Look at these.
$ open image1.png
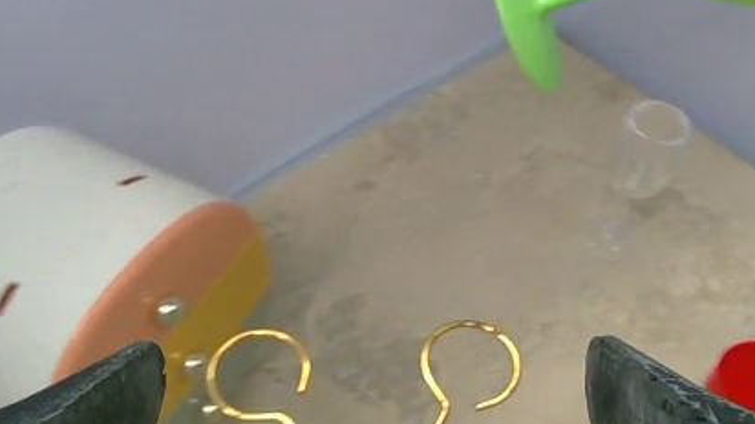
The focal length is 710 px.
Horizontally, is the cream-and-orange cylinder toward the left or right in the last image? left
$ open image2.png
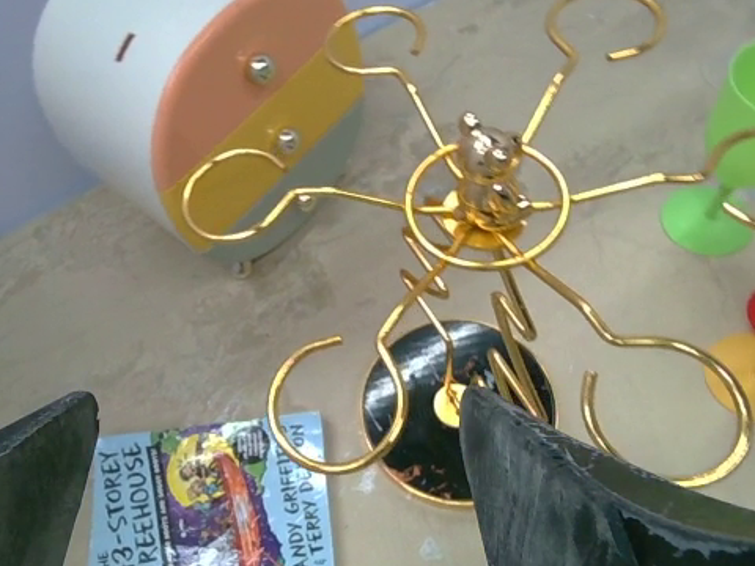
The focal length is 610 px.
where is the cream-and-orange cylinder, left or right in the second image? left
